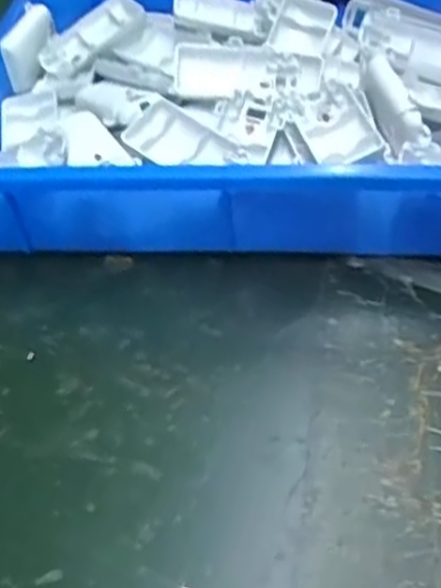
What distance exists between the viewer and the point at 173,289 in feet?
1.690

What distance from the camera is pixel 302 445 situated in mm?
413

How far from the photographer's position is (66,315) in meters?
0.506

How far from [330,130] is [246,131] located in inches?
2.49

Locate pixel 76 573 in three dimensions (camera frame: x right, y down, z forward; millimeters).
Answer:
(-75, 145, 365)

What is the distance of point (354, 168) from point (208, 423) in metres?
0.183

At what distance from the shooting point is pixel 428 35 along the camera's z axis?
0.639 metres

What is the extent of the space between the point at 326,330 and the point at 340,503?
13.1 cm

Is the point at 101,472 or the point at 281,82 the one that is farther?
the point at 281,82

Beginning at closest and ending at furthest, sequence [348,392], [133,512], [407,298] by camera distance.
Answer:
[133,512] → [348,392] → [407,298]

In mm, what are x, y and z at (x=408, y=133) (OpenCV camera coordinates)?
(131, -111, 511)

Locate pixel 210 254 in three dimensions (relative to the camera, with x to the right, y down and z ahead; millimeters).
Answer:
(-7, -28, 529)

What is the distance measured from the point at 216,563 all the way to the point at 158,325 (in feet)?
0.579

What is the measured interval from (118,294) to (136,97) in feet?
0.512

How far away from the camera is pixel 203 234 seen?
20.19 inches

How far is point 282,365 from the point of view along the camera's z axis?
1.501ft

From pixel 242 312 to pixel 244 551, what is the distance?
0.572 ft

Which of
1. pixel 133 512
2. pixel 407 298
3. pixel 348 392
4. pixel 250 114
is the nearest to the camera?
pixel 133 512

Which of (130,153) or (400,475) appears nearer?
(400,475)

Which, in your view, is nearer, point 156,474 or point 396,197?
point 156,474

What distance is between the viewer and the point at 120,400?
0.444 metres

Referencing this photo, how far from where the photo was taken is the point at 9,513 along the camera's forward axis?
392 millimetres

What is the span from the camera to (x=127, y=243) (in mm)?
526
